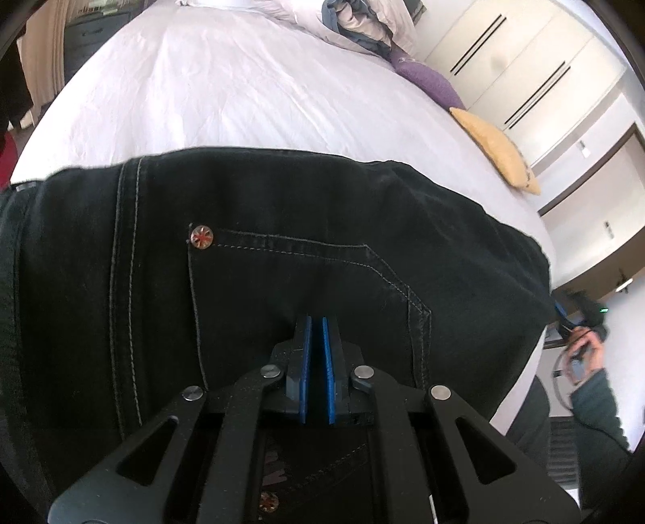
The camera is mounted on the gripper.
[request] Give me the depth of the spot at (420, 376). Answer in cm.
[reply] ~15.4 cm.
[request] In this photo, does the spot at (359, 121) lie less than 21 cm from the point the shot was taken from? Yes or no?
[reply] No.
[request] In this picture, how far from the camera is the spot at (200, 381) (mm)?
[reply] ~102 mm.
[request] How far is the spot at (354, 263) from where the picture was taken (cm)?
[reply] ~16.6 cm.
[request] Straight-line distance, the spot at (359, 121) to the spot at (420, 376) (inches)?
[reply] ~15.1 in.
